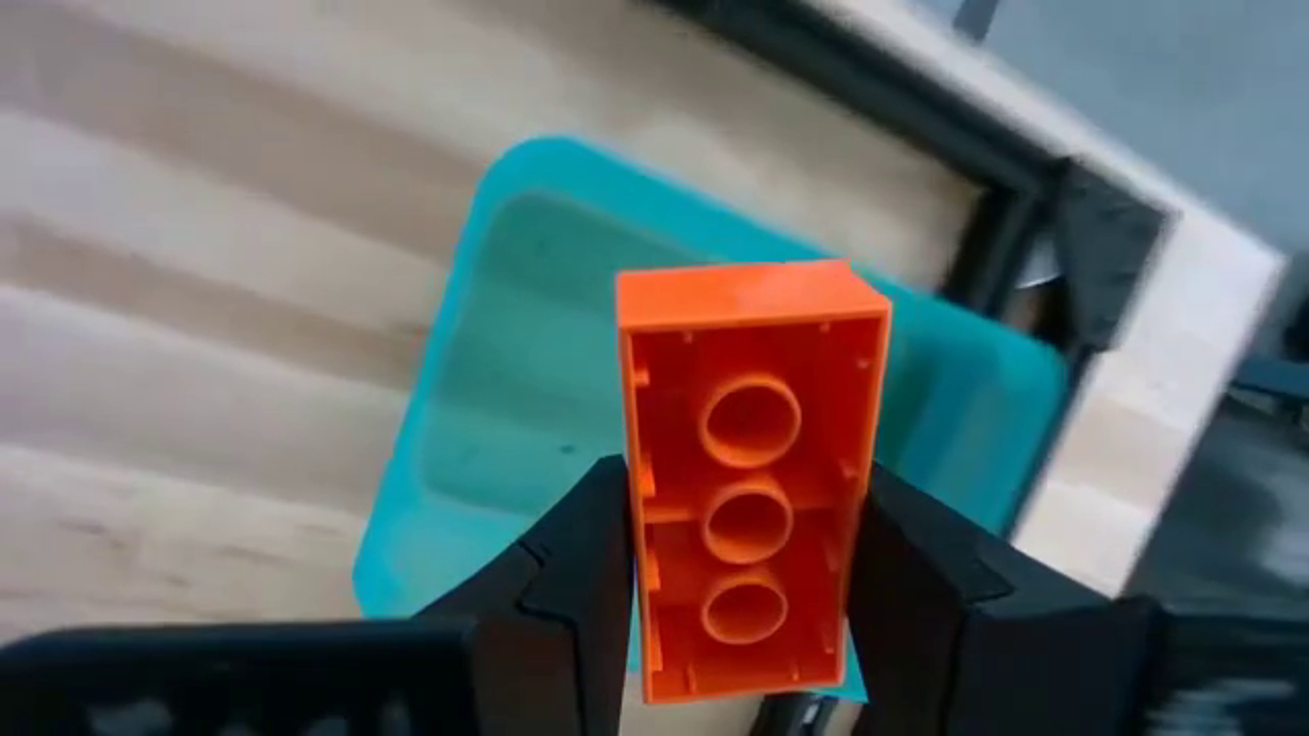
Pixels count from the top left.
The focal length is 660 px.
<question>Which lies at the greater depth: the green tray or the red-orange block?</question>
<answer>The green tray lies farther out.</answer>
<question>To grasp the red-orange block, what opening width is needed, in inches?</question>
<answer>Best guess: 1.3 inches.</answer>
<question>Figure out the length of the red-orange block. In inches, please.</question>
<answer>That's around 2.6 inches.</answer>
